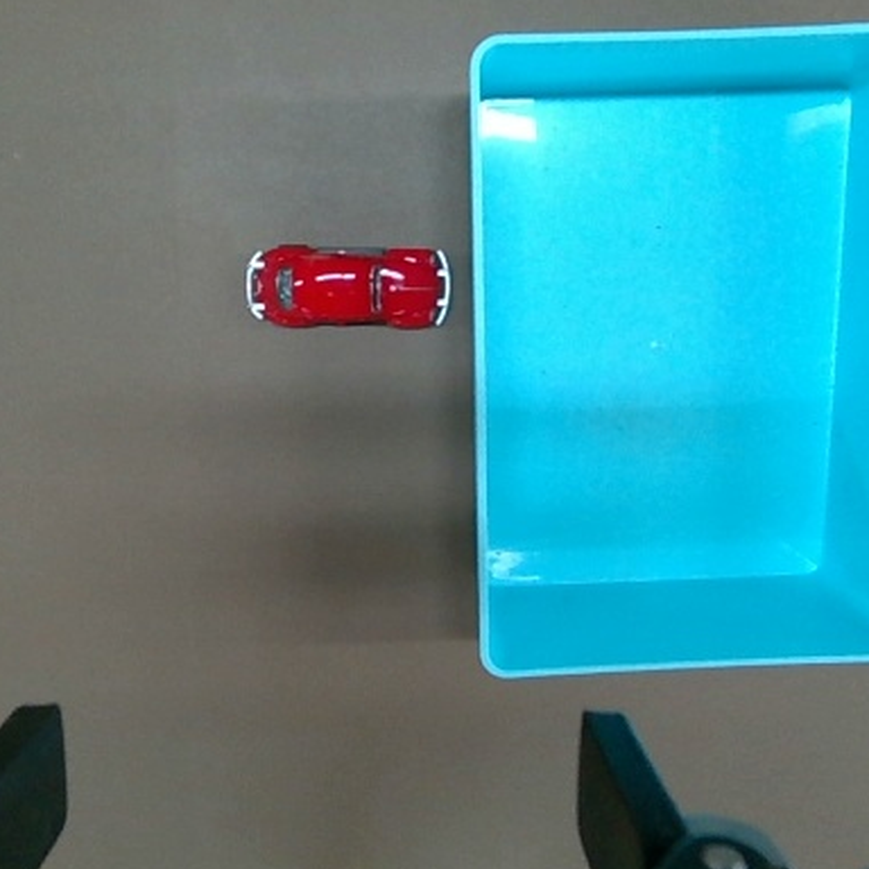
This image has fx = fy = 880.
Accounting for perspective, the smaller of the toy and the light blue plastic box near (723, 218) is the toy.
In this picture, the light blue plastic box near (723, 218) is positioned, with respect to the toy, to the right.
